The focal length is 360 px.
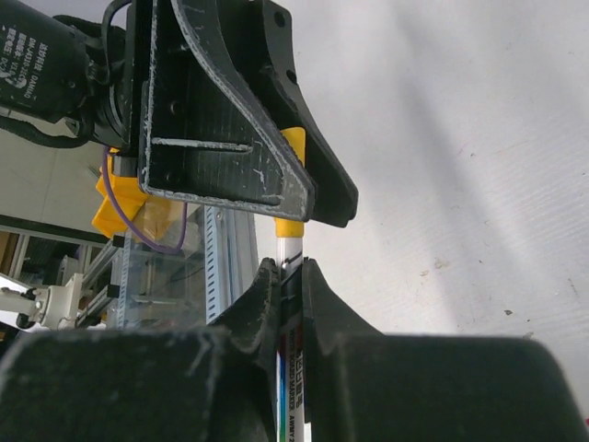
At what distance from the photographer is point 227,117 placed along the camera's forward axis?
0.472ft

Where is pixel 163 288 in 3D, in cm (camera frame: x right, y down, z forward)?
(-23.8, 11.7, 64.2)

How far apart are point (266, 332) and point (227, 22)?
0.142 meters

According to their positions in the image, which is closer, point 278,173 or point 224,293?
point 278,173

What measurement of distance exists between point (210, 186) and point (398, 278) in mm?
180

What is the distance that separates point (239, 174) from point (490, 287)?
179mm

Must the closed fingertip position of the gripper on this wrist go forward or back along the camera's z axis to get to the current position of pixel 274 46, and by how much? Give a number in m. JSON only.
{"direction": "forward", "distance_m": 0.021}

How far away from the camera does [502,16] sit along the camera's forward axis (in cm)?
26.2

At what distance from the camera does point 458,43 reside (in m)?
0.285

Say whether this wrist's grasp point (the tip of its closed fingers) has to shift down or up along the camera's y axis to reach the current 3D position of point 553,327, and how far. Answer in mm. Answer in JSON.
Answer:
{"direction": "down", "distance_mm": 40}

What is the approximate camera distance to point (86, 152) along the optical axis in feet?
8.900

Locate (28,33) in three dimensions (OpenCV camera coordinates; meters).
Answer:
(-0.136, -0.096, 0.180)

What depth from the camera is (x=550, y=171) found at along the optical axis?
0.706 feet

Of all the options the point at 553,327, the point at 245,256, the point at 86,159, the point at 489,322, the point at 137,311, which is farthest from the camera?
the point at 86,159

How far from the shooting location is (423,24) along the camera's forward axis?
12.45 inches

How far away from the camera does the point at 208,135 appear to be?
0.498ft

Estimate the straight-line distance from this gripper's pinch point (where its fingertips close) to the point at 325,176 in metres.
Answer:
0.039

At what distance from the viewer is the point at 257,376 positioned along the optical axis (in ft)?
0.163

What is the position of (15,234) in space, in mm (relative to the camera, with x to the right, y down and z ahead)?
(-1881, 73, 2374)

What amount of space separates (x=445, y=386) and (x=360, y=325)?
0.166 feet

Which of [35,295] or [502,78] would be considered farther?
[35,295]

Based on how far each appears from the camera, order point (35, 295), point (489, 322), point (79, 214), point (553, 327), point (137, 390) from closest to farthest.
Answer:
point (137, 390), point (553, 327), point (489, 322), point (35, 295), point (79, 214)

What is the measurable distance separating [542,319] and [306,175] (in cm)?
17.2

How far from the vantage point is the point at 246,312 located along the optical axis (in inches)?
3.48

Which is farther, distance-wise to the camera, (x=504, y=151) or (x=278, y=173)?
(x=504, y=151)

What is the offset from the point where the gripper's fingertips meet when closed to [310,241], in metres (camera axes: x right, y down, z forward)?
(0.016, 0.001, 0.212)
